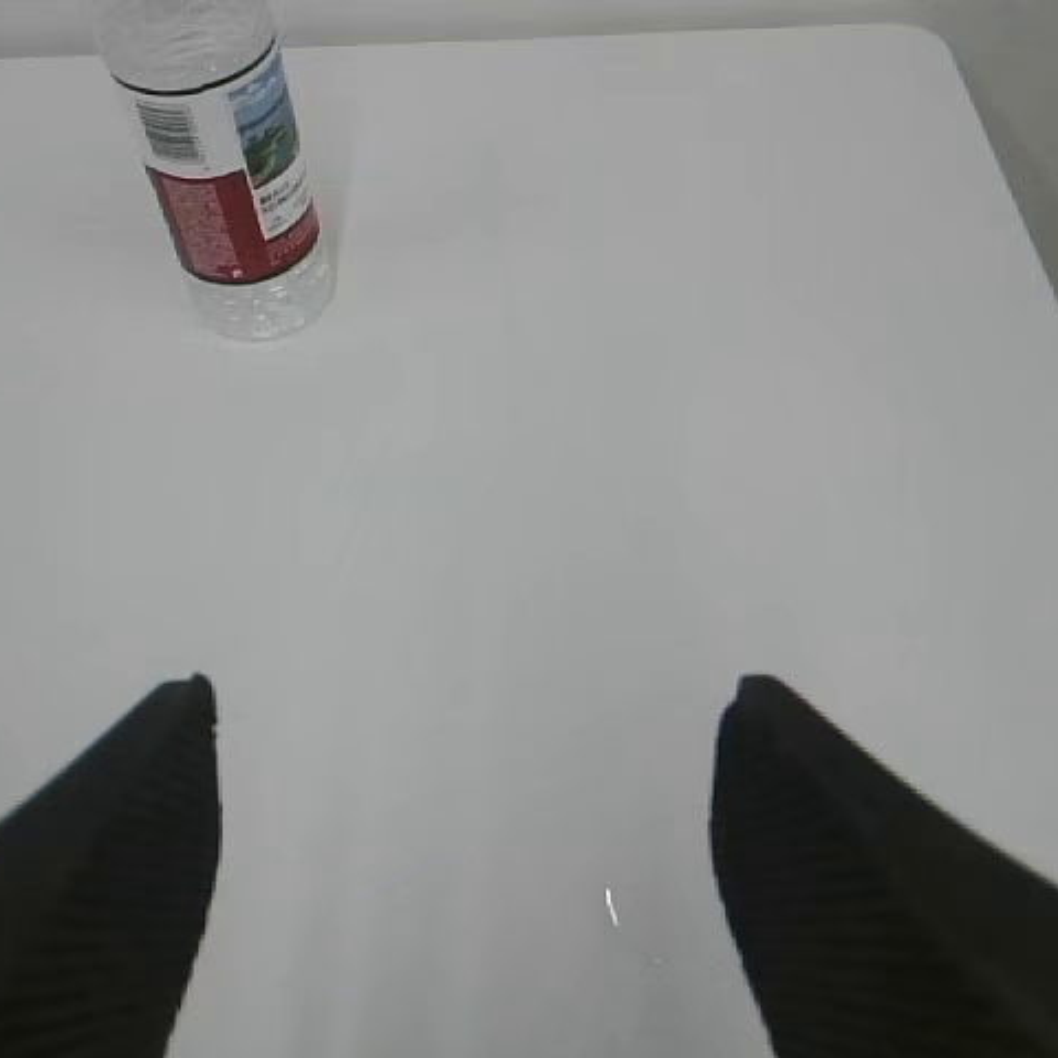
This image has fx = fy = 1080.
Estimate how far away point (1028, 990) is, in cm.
6.7
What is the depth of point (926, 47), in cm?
59.3
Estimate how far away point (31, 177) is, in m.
0.565
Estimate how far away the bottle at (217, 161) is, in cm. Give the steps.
True size ~ 5.8 cm
Edges: (151, 178), (299, 141)
Size in pixels = sqrt((299 - 151)**2 + (178 - 141)**2) = 153 px
Distance = focal length * true size / size in pixels = 1080 * 5.8 / 153 = 40.9 cm
